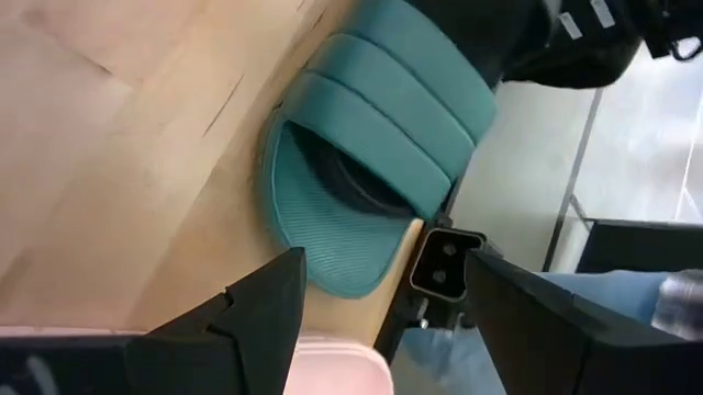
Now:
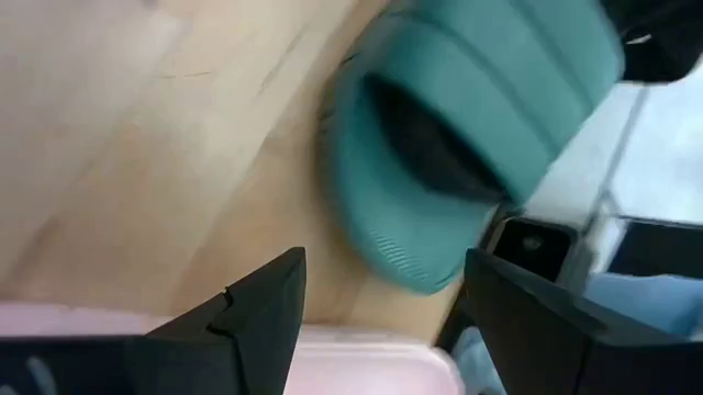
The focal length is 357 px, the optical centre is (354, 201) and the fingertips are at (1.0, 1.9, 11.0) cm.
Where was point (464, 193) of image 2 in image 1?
[382, 212]
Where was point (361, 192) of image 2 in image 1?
[293, 215]
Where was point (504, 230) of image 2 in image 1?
[428, 240]
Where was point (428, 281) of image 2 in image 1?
[358, 287]
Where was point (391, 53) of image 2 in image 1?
[305, 102]
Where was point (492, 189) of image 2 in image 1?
[403, 207]
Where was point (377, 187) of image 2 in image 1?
[307, 210]
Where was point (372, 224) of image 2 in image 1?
[304, 241]
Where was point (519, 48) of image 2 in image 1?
[408, 97]
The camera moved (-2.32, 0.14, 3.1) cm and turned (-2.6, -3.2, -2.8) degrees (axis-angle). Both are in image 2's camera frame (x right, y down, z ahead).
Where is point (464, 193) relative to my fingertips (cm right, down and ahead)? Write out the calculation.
In image 1: (382, 212)
Lens distortion: small
With the camera's turn undone = (382, 212) rotated by (2.6, 3.2, 2.8) degrees = (402, 198)
Parallax in x = 402 − 464 = -62 px
Pixels from centre = 402 − 354 = 48 px
Depth = (focal length × move right − pixels from centre × move ahead) / parallax = (357 × (-2.32) − 48 × 3.1) / (-62) = (-828.24 − 148.8) / (-62) = -977.04 / (-62) = 15.8 cm
Right of the camera = (x − centre x) × depth / focal length = (464 − 354) × 15.8 / 357 = 4.9 cm
Down from the camera = (y − centre y) × depth / focal length = (193 − 201) × 15.8 / 357 = -0.4 cm
Offset = (right, down, depth) − fingertips = (4.9, -0.4, 15.8) − (1.0, 1.9, 11.0) = (3.9, -2.3, 4.8) cm
Between the fingers? no
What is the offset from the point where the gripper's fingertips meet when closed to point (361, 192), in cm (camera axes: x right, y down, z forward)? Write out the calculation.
In image 1: (293, 215)
Lens distortion: small
With the camera's turn undone = (293, 215) rotated by (2.6, 3.2, 2.8) degrees = (313, 196)
Parallax in x = 313 − 361 = -48 px
Pixels from centre = 313 − 354 = -41 px
Depth = (focal length × move right − pixels from centre × move ahead) / parallax = (357 × (-2.32) − (-41) × 3.1) / (-48) = (-828.24 − (-127.1)) / (-48) = -701.14 / (-48) = 14.6 cm
Right of the camera = (x − centre x) × depth / focal length = (361 − 354) × 14.6 / 357 = 0.3 cm
Down from the camera = (y − centre y) × depth / focal length = (192 − 201) × 14.6 / 357 = -0.4 cm
Offset = (right, down, depth) − fingertips = (0.3, -0.4, 14.6) − (1.0, 1.9, 11.0) = (-0.7, -2.3, 3.6) cm
Between the fingers? no
